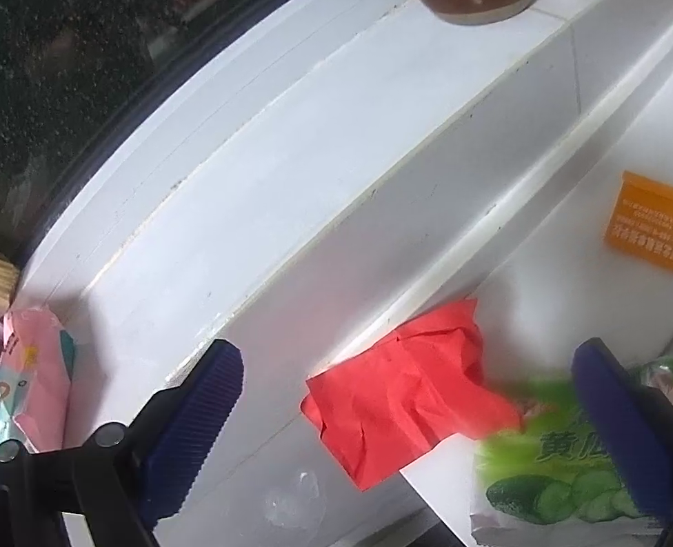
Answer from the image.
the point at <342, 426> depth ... 0.242 metres
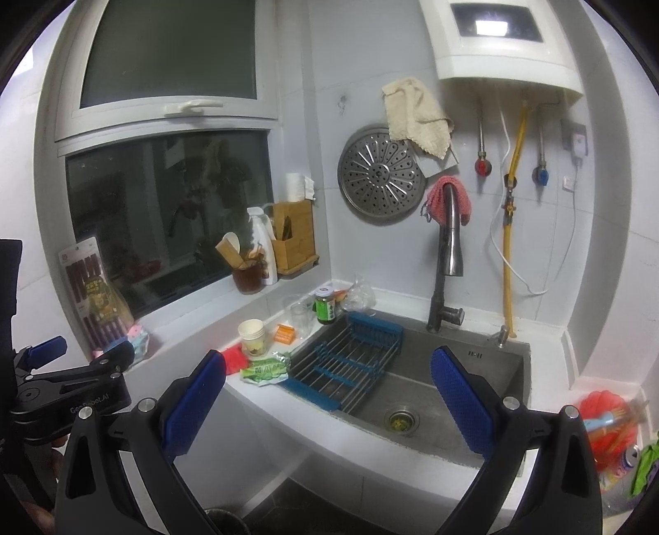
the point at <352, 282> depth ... 1.006 metres
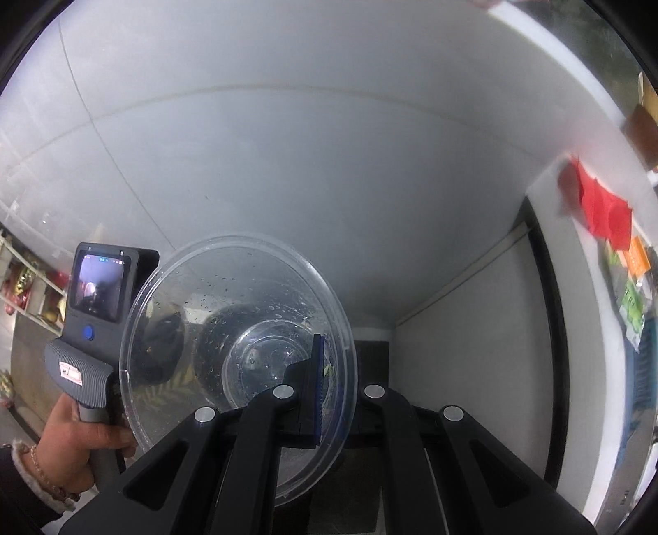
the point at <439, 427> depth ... 0.063 metres
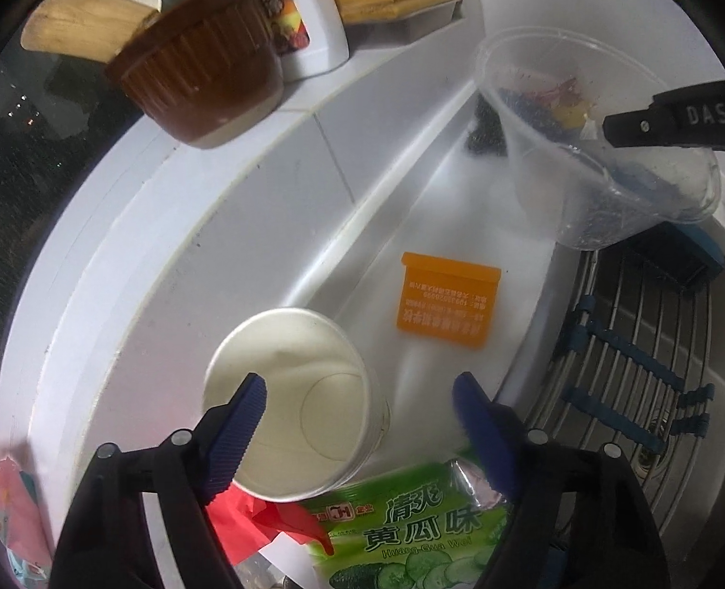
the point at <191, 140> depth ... 0.141 metres
